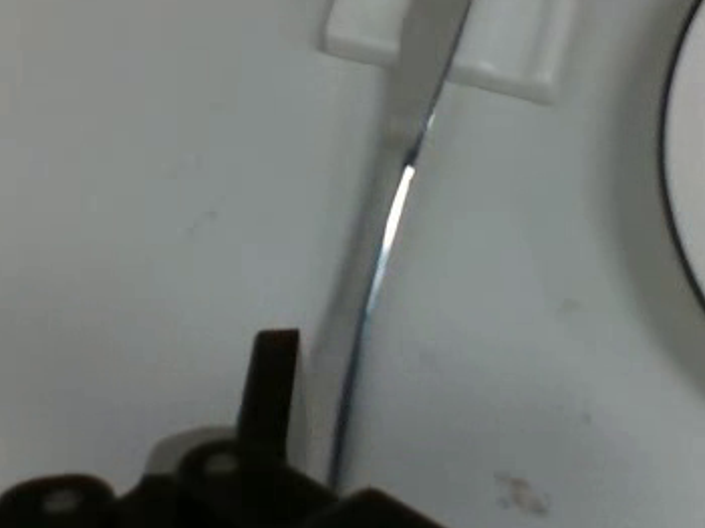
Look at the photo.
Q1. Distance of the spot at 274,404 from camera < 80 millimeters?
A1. No

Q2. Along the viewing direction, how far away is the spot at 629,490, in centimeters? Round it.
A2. Its depth is about 34 centimeters.

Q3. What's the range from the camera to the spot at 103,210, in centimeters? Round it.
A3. Somewhere near 39 centimeters.

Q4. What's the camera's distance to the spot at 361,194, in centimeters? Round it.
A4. About 37 centimeters from the camera.

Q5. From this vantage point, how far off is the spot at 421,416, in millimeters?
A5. I'd say 354 millimeters.

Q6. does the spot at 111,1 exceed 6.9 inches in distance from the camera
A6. Yes

